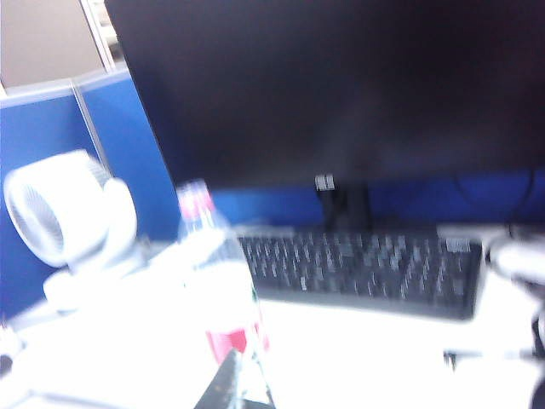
measured depth of pixel (312,23) (m): 0.484
camera-to-pixel (490,290) distance (m): 0.475
Euclidean pixel (22,216)–pixel (312,23) (m): 0.675
how much farther pixel (476,261) is than pixel (198,306) (m): 0.116
closer to camera (pixel (22,216) vs pixel (382,256)): pixel (382,256)
pixel (411,130) depth estimate (m): 0.488
pixel (476,261) → pixel (411,130) length (m): 0.184
